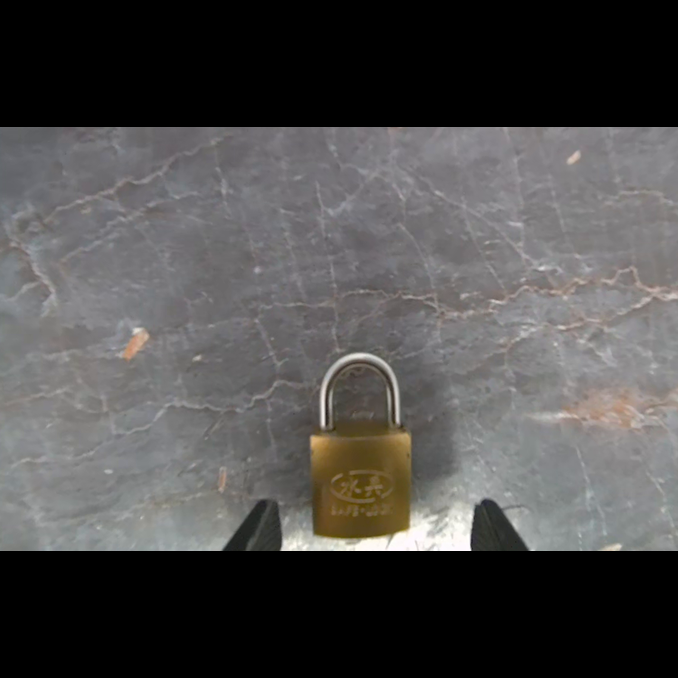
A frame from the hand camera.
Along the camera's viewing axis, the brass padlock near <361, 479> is 0.100 metres out.
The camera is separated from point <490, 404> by 0.108 metres.
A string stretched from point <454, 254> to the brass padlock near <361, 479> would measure 0.058 metres.
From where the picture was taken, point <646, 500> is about 0.113 metres away.
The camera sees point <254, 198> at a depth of 0.099 metres.
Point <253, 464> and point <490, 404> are 0.065 metres apart.
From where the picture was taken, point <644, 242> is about 0.100 metres away.
